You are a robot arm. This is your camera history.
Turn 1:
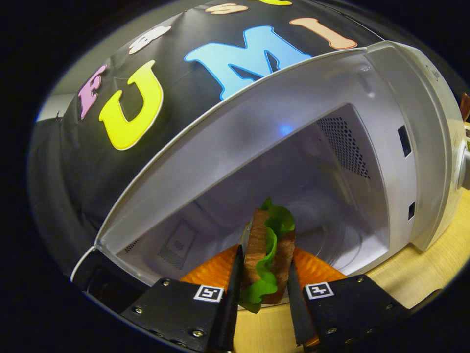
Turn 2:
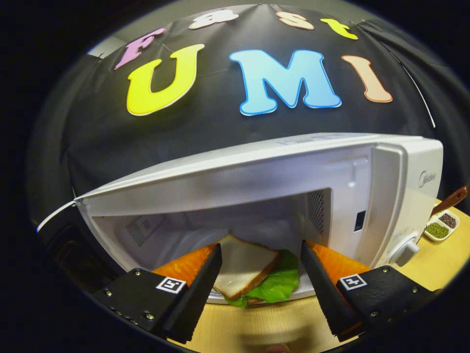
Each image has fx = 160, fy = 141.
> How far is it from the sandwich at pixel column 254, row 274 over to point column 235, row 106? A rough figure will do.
44 cm.
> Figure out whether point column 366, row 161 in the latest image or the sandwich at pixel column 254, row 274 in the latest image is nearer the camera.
Point column 366, row 161 in the latest image.
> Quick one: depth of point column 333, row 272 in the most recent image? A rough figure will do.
7 cm.
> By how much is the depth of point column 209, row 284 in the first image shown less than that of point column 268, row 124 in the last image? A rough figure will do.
34 cm.
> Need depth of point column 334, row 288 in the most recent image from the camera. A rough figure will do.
5 cm.
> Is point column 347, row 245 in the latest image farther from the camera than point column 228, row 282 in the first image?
Yes.
